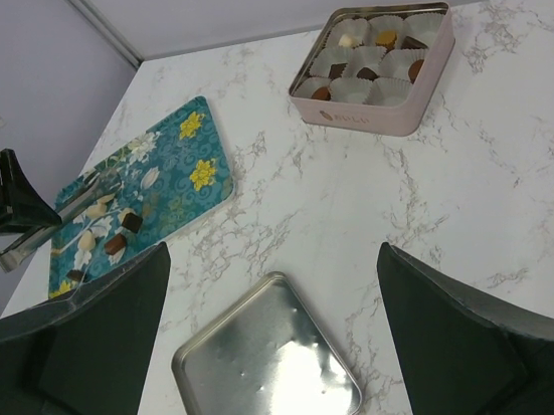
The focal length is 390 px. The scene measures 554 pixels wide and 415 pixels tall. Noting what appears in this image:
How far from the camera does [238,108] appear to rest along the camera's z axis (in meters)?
0.686

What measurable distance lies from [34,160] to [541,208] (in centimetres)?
88.2

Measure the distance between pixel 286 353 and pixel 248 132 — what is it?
35.7cm

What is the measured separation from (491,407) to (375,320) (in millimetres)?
360

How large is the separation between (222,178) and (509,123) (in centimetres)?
39.4

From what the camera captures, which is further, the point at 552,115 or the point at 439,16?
the point at 439,16

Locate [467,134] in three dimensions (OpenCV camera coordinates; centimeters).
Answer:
(22.8, -8.8, 46.8)

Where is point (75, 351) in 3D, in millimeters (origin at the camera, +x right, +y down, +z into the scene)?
(-42, 30, 82)

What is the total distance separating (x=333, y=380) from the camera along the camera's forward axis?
40.6 cm

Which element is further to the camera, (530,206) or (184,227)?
(184,227)

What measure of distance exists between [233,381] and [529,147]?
0.424 metres

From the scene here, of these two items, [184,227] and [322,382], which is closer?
[322,382]

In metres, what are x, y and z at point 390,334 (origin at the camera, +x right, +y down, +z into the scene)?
(0.117, 0.130, 0.404)

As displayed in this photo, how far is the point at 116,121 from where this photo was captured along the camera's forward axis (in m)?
0.857

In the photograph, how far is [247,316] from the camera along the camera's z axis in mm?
486

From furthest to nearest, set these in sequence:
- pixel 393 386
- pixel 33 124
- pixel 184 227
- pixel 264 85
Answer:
pixel 33 124 → pixel 264 85 → pixel 184 227 → pixel 393 386

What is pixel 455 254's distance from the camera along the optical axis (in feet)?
1.345

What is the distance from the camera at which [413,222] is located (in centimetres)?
44.7

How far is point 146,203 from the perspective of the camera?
26.37 inches

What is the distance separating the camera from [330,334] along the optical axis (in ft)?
1.414

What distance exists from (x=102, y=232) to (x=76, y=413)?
0.660 meters

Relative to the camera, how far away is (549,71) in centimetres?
45.8

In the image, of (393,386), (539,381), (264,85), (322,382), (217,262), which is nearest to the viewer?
(539,381)
